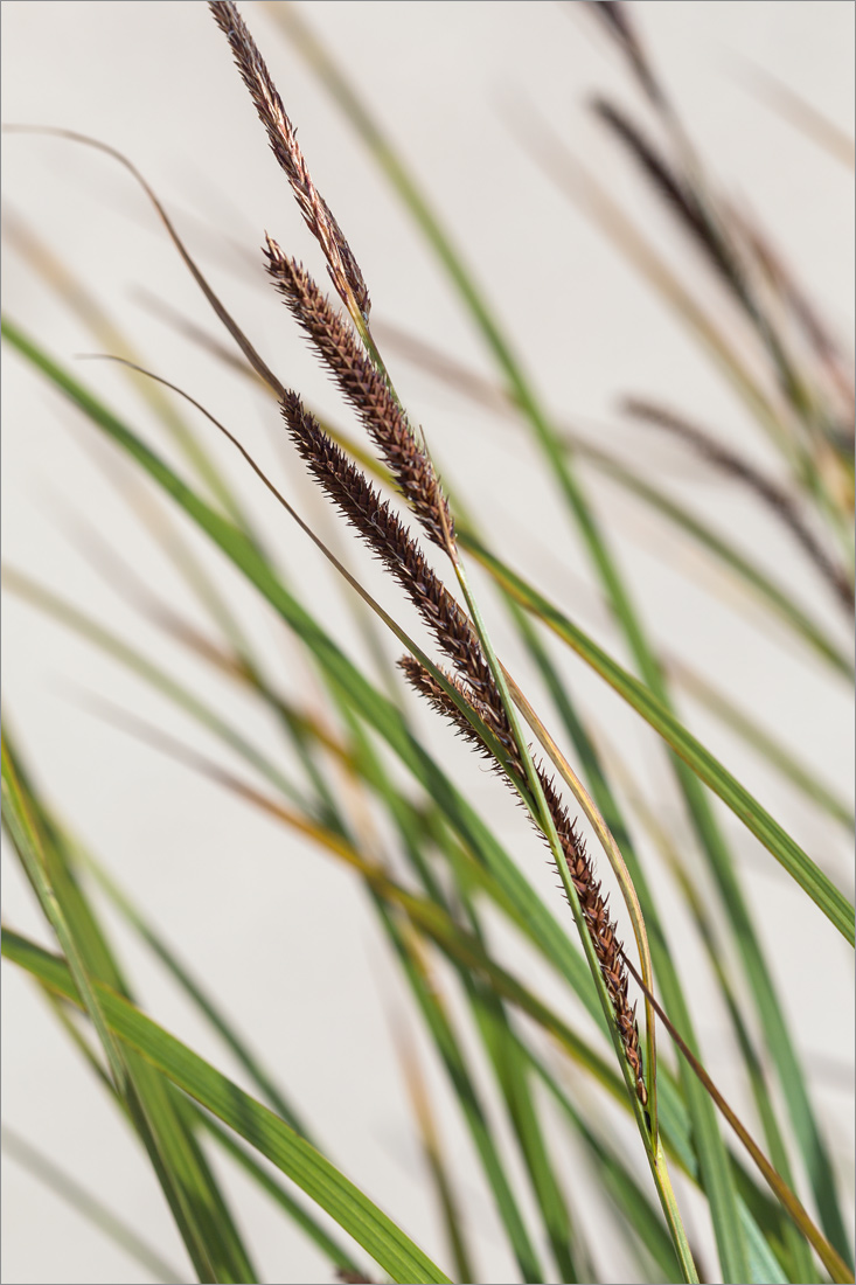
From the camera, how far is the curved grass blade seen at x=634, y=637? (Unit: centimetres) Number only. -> 11.6
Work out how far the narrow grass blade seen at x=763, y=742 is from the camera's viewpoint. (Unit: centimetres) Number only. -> 13.7
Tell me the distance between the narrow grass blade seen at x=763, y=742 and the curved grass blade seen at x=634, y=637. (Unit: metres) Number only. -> 0.032
